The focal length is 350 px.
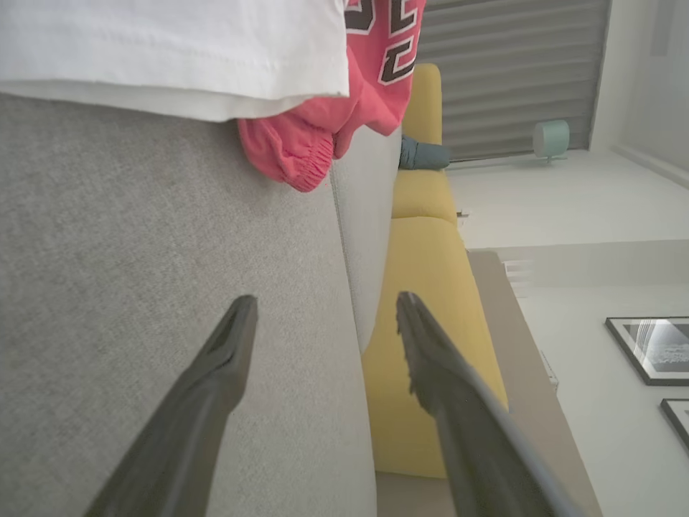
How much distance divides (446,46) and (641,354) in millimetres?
2901

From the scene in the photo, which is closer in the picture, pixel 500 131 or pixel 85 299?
pixel 85 299

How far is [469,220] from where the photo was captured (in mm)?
2382

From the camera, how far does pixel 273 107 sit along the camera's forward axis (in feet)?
0.494

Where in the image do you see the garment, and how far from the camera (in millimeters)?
[181,49], 110 millimeters

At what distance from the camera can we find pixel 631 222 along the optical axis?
2.091m

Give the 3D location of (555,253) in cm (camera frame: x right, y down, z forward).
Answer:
(115.9, -2.8, 197.6)

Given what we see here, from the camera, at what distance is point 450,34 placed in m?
3.192

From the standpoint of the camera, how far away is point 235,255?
18.6cm

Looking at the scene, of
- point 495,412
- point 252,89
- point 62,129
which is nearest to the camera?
point 495,412

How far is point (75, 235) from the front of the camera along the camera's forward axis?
10.5cm

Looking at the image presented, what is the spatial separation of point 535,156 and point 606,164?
59.1cm

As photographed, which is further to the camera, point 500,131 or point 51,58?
point 500,131

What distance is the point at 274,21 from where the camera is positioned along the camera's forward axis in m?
0.136

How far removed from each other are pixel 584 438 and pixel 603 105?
3237 millimetres

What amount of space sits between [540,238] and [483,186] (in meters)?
0.982

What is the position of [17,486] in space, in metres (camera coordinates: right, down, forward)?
(-0.094, 0.065, 0.088)

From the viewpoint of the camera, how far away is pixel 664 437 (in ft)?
3.971
